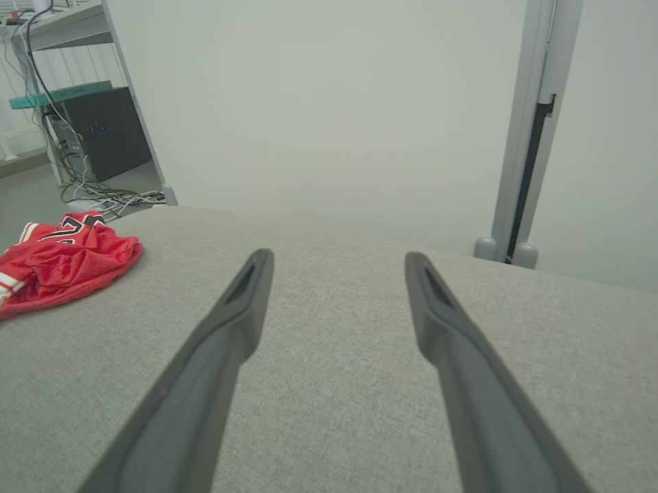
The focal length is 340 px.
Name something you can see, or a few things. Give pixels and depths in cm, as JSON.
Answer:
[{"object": "garment", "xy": [58, 263], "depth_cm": 36.5}]

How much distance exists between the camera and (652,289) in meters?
0.517

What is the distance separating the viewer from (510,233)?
1.981 feet

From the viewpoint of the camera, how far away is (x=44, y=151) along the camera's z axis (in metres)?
2.517

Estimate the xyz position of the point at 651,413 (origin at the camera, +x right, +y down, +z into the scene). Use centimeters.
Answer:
(20.5, 10.7, 19.5)

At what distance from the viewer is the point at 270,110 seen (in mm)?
742

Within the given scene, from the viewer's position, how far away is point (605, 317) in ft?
0.910

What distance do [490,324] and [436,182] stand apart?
1.317 ft

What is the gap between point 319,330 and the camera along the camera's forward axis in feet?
0.940

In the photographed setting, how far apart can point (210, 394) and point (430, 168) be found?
0.617m

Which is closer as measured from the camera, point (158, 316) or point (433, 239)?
point (158, 316)

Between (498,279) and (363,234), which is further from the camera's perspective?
(363,234)

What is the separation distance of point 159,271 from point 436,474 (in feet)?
1.156

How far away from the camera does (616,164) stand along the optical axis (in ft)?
1.528

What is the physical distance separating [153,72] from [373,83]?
63.1 cm

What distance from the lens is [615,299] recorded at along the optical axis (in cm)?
30.3

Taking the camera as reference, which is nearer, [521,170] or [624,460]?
[624,460]

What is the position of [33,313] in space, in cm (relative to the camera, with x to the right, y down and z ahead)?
(-31.1, 7.1, 35.5)
